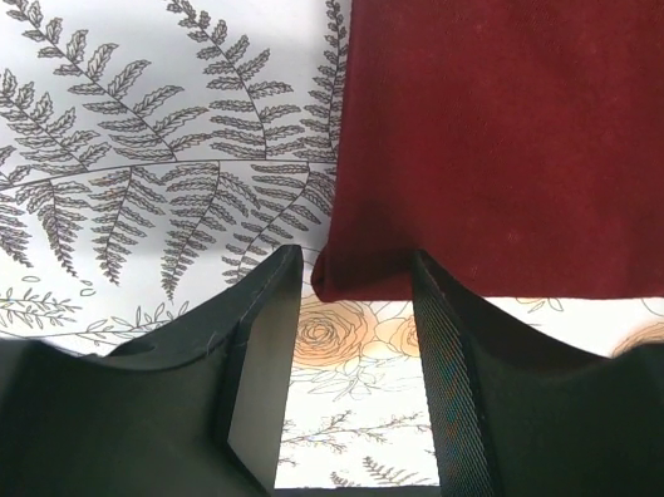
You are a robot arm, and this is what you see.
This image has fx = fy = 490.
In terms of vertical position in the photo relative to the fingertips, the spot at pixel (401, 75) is further up.
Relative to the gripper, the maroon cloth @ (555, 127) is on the right.
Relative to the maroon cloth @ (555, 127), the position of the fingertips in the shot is lower.
